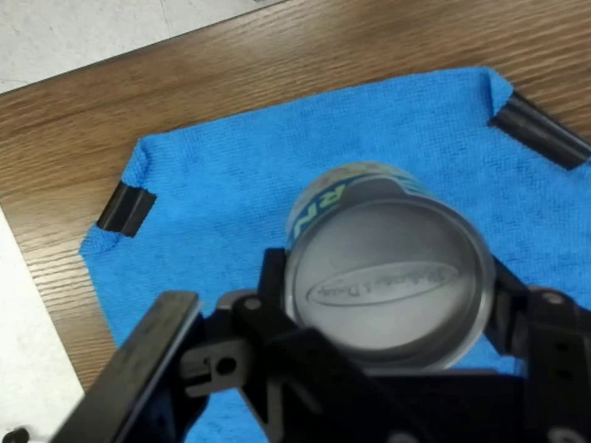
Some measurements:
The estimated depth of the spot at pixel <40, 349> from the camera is 50in.
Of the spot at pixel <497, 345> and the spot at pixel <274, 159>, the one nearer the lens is the spot at pixel <497, 345>.
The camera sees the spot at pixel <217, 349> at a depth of 4in.
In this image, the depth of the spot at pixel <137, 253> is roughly 11in.
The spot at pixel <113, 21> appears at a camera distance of 38in.
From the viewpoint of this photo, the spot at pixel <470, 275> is 6in away.
